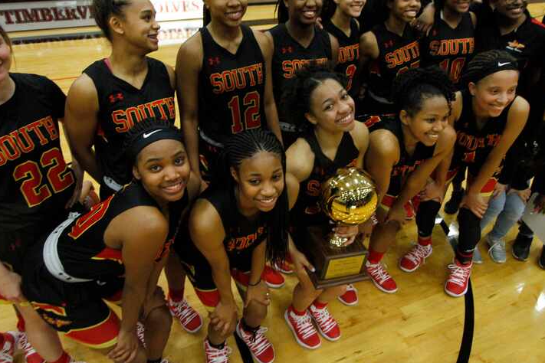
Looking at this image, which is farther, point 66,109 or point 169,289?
point 169,289

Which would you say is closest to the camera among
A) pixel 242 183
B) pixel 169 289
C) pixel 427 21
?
pixel 242 183

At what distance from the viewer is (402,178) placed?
2.29 meters

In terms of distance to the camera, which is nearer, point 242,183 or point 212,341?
point 242,183

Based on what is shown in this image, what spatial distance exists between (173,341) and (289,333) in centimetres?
63

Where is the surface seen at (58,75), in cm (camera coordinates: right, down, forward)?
(-318, -158, 586)

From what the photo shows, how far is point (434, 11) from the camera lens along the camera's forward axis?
2.62m

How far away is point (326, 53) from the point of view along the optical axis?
93.3 inches

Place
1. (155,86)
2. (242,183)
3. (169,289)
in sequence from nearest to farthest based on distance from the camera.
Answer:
1. (242,183)
2. (155,86)
3. (169,289)

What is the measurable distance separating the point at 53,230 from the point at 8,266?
0.78 ft

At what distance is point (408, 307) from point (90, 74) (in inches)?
82.9

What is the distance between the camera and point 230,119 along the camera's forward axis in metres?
2.18

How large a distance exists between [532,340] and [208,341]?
1747 millimetres

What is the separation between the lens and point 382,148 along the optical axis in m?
1.89

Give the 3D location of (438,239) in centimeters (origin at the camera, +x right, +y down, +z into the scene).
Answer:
(125, 43, 289)

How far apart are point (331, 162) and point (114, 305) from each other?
1570 mm

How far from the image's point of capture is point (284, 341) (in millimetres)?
2131

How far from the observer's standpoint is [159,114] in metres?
1.80

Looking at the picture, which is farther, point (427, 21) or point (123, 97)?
point (427, 21)

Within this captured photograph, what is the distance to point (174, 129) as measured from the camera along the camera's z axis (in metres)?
1.45

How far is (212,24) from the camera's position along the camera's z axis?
78.9 inches

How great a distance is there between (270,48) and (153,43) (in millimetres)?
710

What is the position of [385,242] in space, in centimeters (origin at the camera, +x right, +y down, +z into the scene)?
(70, 38, 239)
